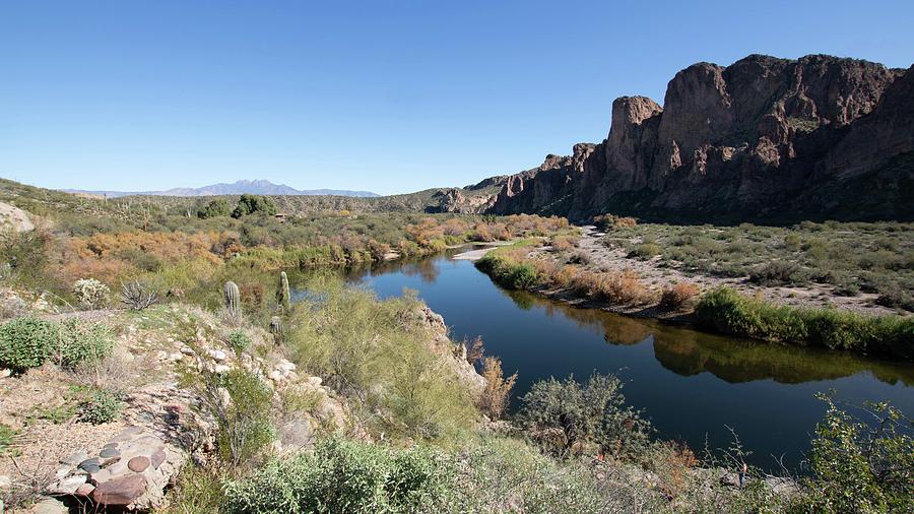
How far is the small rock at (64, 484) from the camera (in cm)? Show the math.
Edges: (47, 492), (87, 478)
Real size ≈ 38.5 cm
Size in pixels = √((87 - 47)² + (492 - 478)²) = 42 px
Focal length ≈ 390 px
Depth = focal length · real size / size in pixels = 390 · 38.5 / 42 = 357.5 cm
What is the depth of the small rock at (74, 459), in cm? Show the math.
Edges: (61, 464), (88, 453)
Real size ≈ 28.9 cm
Size in pixels = √((88 - 61)² + (464 - 453)²) = 29 px
Depth = focal length · real size / size in pixels = 390 · 28.9 / 29 = 388.7 cm
